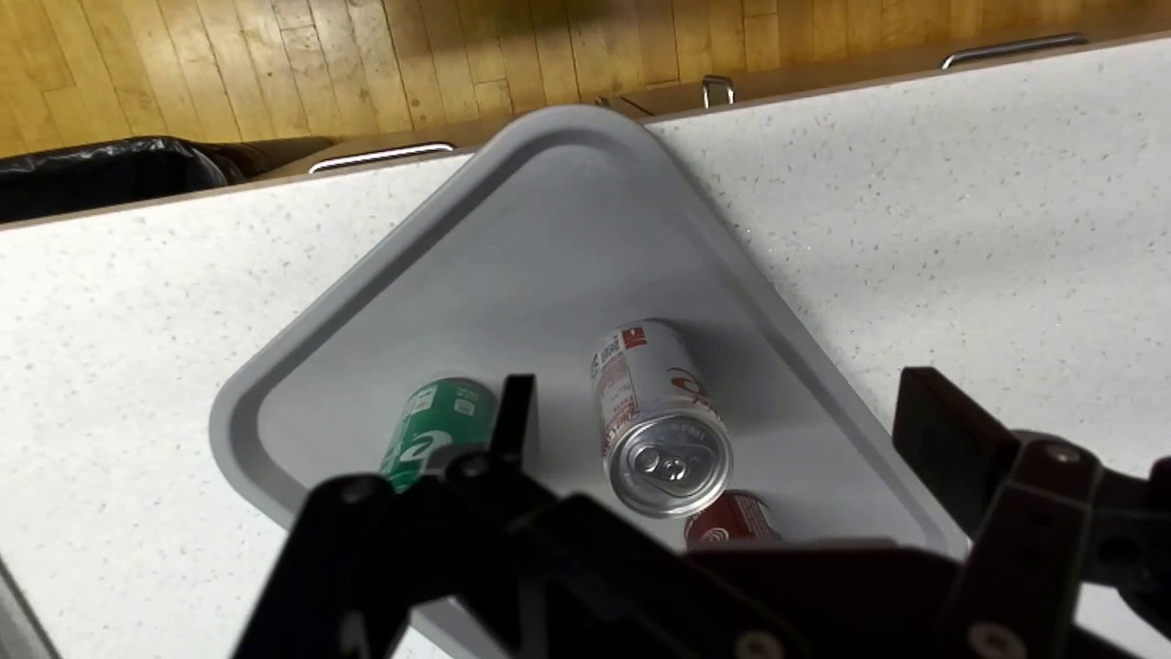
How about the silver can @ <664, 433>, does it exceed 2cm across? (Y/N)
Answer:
Y
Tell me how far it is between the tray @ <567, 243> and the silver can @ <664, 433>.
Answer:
about 12.3cm
